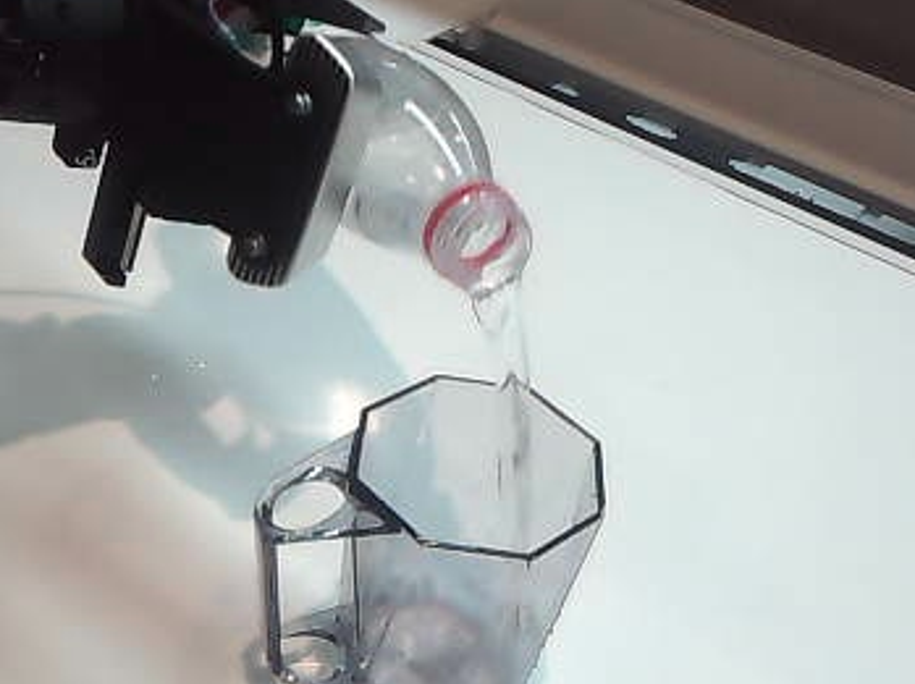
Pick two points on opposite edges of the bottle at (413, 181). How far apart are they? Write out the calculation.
Real span ~ 8.5 cm
Opposite edges: (340, 38), (472, 295)
Apparent span = sqrt((472 - 340)**2 + (295 - 38)**2) = 289 px
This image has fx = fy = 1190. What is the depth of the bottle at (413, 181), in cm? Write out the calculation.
Depth = focal length * real span / apparent span = 1190 * 8.5 / 289 = 35.0 cm
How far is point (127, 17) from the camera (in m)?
0.367
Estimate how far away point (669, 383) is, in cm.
58.4
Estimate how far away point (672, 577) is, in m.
0.482
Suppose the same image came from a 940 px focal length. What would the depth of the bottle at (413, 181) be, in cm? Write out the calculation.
Depth = focal length * real span / apparent span = 940 * 8.5 / 289 = 27.6 cm
